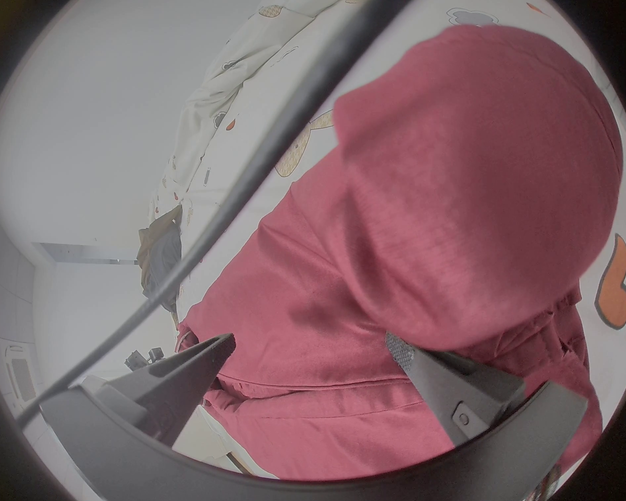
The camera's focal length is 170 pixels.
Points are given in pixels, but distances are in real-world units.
The point at [199, 296] is how far from the point at [187, 124]?
=> Estimated: 17.5 inches.
depth of the point at [182, 161] relative to the point at [197, 243], how much more
=> By about 4.7 inches.
Depth-wise, how much farther is the point at [175, 246] than the point at [318, 139]?
=> Approximately 15.7 inches.
Depth to the point at [187, 124], please.
=> 12.9 inches, roughly.
